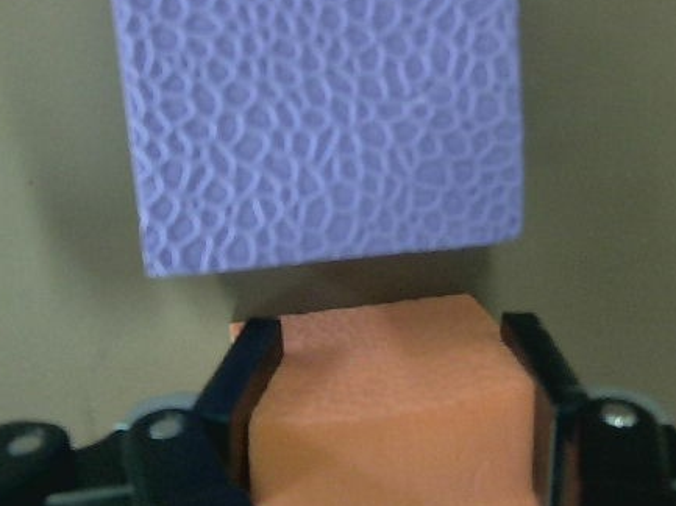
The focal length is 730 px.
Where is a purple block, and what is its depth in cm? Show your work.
Position in the image: (316, 11)
Edges: (123, 76), (516, 40)
Span in pixels = √((516 - 123)² + (76 - 40)²) = 395 px
Actual span ≈ 5.9 cm
Distance from the camera = focal length · actual span / span in pixels = 730 · 5.9 / 395 = 10.9 cm
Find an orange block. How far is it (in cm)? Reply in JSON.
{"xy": [392, 427], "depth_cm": 12.8}
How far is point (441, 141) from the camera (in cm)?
11.2
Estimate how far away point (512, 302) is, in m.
0.19
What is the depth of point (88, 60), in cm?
16.6
